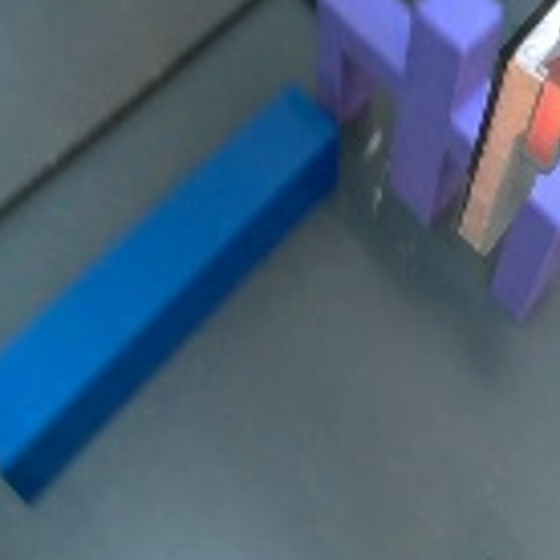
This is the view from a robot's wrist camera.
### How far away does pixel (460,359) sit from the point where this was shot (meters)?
0.320

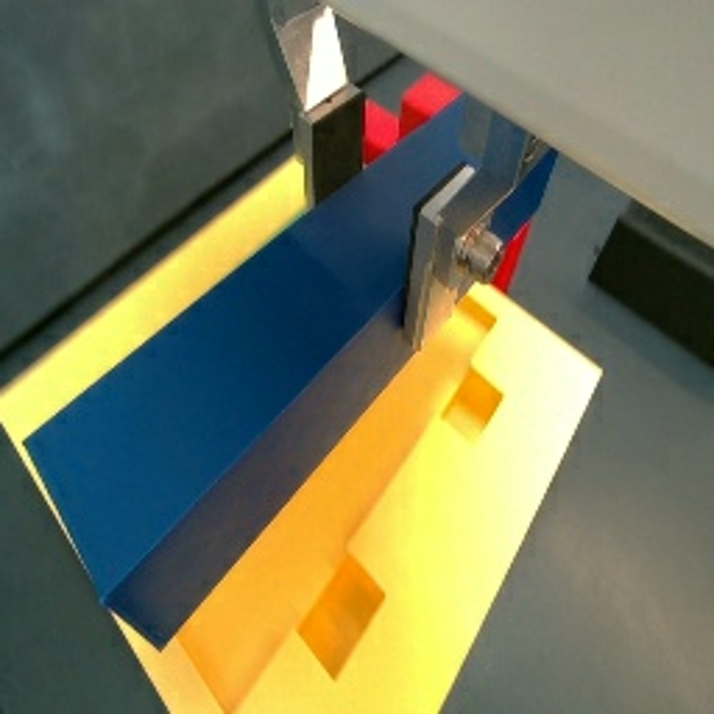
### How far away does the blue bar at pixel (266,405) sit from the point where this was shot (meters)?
0.102

